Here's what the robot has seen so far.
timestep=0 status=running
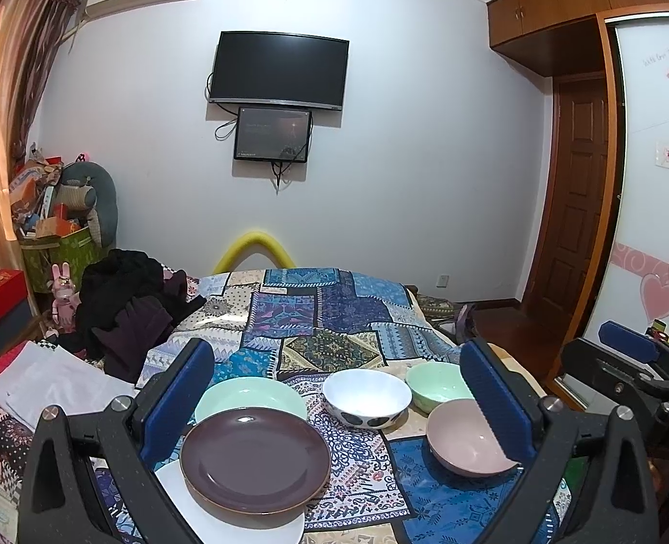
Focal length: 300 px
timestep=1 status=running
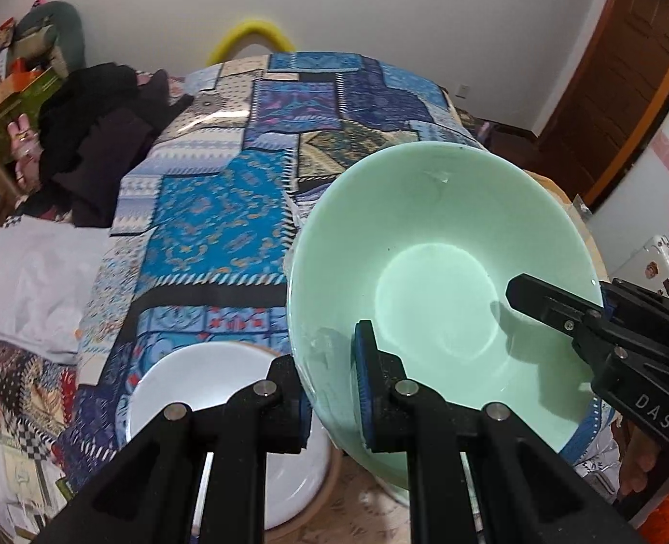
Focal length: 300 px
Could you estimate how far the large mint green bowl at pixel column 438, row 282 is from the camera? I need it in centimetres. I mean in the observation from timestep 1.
The depth is 14.7 centimeters.

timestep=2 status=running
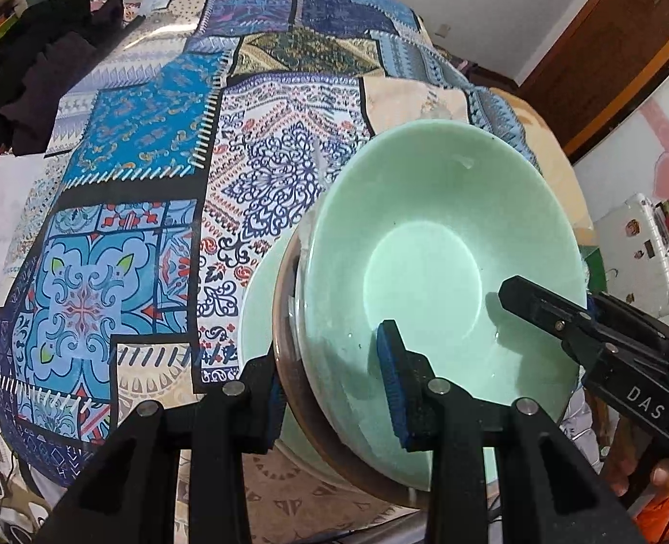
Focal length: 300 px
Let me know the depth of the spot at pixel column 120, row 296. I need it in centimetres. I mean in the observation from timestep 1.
The camera is 32.4 centimeters from the spot at pixel column 120, row 296.

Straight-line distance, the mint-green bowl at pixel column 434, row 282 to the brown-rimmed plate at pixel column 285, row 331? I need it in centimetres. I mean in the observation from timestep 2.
I'd say 8.6 centimeters.

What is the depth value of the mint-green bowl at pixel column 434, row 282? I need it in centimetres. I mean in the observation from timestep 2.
Somewhere near 14.4 centimeters.

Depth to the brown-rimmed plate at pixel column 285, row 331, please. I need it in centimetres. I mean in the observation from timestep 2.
Estimated at 9.1 centimeters.

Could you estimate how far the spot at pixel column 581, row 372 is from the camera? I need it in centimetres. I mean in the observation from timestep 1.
10.0 centimeters or so.

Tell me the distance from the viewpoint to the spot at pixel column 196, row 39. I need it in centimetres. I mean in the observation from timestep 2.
Looks like 35.6 centimeters.

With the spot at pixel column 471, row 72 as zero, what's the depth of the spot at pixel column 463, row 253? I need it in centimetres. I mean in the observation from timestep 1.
Close to -124.1 centimeters.

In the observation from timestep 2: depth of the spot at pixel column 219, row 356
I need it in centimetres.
The camera is 17.8 centimeters from the spot at pixel column 219, row 356.

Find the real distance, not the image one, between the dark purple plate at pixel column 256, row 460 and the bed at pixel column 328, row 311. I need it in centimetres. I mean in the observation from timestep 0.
About 55.3 centimeters.

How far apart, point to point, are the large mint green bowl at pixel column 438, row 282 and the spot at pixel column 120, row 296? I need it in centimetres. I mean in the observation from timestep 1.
Straight line: 38.7 centimeters.

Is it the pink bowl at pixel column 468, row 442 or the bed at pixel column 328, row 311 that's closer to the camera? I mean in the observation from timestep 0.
The pink bowl is nearer the lens.

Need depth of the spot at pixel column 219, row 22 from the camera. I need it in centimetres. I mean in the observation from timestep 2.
Depth: 40.4 centimeters.

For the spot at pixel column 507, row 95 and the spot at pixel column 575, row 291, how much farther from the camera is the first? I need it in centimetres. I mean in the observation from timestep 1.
About 144.1 centimeters further away.

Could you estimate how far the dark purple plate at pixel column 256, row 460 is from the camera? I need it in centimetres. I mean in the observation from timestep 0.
The depth is 32.7 centimeters.

